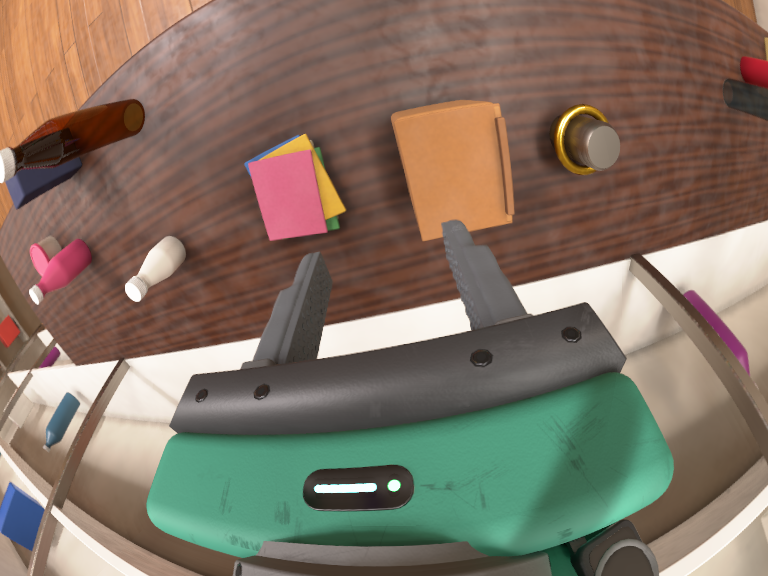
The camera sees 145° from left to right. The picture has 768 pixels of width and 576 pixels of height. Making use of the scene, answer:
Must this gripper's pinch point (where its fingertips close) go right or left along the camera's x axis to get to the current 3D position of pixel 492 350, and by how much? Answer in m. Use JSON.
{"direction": "right", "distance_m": 0.022}

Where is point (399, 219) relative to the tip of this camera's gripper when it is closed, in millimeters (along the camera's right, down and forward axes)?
(22, -81, 276)

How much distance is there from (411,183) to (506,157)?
95 millimetres

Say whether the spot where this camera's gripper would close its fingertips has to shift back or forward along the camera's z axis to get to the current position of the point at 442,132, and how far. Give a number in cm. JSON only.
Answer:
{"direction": "forward", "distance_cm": 9.4}

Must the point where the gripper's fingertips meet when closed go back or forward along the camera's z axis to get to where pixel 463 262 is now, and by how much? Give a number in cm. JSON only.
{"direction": "back", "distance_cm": 4.2}

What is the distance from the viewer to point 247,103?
1.054ft

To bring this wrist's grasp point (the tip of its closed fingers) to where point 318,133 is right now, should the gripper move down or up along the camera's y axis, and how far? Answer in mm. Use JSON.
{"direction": "up", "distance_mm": 183}

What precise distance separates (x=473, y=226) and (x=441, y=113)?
119 millimetres

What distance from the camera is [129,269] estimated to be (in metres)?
0.464

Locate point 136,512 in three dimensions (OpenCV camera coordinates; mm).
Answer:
(-774, 702, 530)

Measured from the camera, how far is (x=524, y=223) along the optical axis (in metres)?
0.429

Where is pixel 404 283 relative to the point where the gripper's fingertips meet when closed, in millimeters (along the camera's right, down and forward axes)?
(33, 10, 341)

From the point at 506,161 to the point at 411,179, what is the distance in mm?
93

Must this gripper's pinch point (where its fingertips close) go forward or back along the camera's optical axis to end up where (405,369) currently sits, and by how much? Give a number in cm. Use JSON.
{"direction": "back", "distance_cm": 9.0}

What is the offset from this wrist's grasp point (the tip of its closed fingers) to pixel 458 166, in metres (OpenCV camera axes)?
(0.070, -0.097, 0.112)

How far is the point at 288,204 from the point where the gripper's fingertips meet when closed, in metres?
0.288

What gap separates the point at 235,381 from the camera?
0.230 feet

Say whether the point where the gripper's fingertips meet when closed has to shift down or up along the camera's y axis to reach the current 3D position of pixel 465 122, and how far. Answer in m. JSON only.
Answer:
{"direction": "up", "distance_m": 0.132}

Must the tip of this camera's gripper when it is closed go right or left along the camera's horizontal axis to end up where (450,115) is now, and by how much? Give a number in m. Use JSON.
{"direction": "right", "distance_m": 0.059}

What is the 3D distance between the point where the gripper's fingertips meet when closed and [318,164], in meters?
0.268
